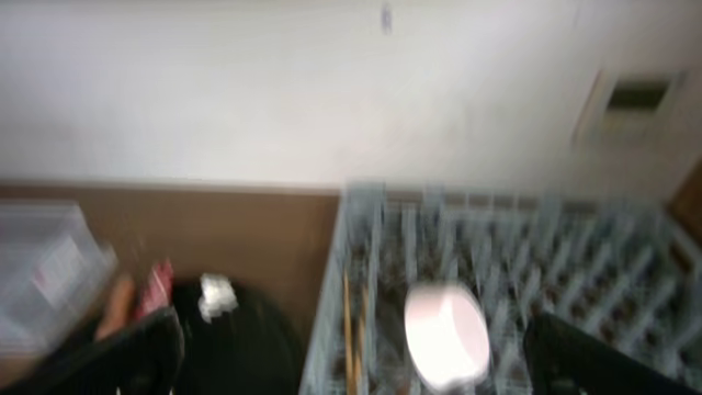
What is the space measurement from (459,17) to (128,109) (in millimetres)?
625

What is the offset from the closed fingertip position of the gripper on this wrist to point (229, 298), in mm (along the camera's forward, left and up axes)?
(438, 177, -119)

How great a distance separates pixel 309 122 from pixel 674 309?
2.084 ft

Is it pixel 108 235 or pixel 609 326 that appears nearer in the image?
pixel 609 326

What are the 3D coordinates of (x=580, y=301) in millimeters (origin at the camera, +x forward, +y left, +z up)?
(521, -344, -155)

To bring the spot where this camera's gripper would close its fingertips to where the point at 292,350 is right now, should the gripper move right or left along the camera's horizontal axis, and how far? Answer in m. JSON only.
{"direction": "left", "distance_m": 0.076}

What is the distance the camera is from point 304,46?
59.1 cm

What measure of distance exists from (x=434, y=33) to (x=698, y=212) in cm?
58.1

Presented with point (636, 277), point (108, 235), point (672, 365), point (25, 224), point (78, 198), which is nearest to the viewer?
point (672, 365)

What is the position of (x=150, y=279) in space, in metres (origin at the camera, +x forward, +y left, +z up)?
(0.597, 0.333, -0.140)

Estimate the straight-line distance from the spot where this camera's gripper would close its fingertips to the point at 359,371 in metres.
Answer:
0.40

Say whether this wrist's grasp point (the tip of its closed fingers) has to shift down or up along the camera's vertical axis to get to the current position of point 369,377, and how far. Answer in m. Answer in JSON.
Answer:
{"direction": "down", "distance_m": 0.193}

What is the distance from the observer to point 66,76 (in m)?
0.66

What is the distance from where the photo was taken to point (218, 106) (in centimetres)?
67.0

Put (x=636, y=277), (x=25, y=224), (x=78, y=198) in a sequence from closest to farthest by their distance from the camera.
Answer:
(x=636, y=277)
(x=25, y=224)
(x=78, y=198)

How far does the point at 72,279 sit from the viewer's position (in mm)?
547

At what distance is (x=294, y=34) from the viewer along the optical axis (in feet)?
1.90

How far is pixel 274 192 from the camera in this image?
78.5cm

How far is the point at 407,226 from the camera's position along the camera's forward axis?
0.65 metres

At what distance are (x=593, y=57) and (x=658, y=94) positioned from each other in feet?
0.46

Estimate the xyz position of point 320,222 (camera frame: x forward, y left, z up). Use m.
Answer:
(0.707, 0.053, -0.051)

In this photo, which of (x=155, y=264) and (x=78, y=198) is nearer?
(x=155, y=264)

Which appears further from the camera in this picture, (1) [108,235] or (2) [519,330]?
(1) [108,235]

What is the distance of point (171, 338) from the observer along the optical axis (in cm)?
9.1

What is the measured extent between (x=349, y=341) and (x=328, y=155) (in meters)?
0.37

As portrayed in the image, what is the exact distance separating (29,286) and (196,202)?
32.9cm

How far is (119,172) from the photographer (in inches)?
31.04
